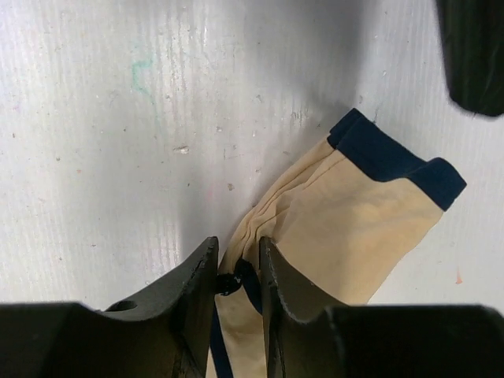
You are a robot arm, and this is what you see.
Question: gripper has to go right for the cloth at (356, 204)? Yes or no?
Answer: Yes.

Question: Estimate the camera's range to the cloth. In centimeters, please.
Answer: Roughly 13.7cm.

